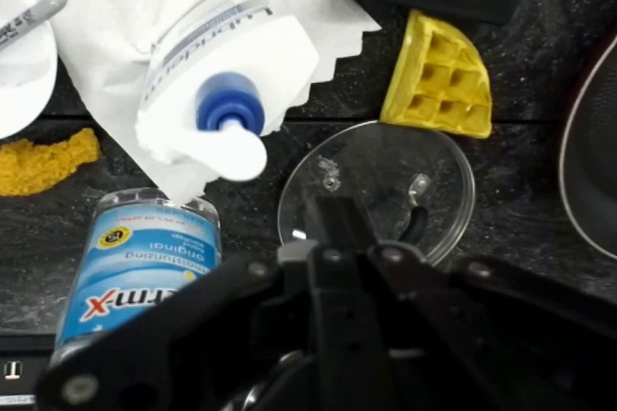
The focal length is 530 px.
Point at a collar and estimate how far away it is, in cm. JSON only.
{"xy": [230, 97], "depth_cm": 22.8}
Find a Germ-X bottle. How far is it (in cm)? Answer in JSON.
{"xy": [150, 252], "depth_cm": 35.3}
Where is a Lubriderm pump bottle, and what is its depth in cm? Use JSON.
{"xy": [218, 49], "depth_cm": 23.9}
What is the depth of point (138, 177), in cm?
43.1
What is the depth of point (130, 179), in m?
0.431
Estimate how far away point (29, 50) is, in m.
0.357
